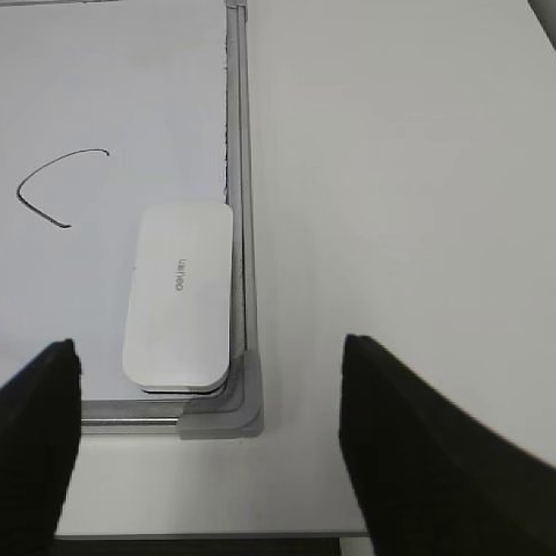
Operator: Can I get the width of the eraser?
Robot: 6.4 centimeters
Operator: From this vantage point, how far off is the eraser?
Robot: 34.8 centimeters
